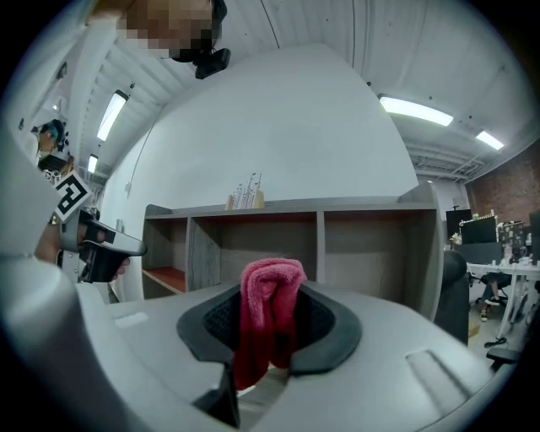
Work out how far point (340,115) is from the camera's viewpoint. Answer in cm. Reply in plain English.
The depth of point (340,115) is 36.8 cm.

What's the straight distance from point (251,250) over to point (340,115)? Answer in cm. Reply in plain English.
Going straight from point (251,250) to point (340,115) covers 57.7 cm.

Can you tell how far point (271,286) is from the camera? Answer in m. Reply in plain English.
Point (271,286) has a depth from the camera of 0.085 m.

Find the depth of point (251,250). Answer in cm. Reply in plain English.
From the lens, point (251,250) is about 37.5 cm away.

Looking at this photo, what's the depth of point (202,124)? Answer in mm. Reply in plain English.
Point (202,124) has a depth from the camera of 601 mm.

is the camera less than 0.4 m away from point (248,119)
no

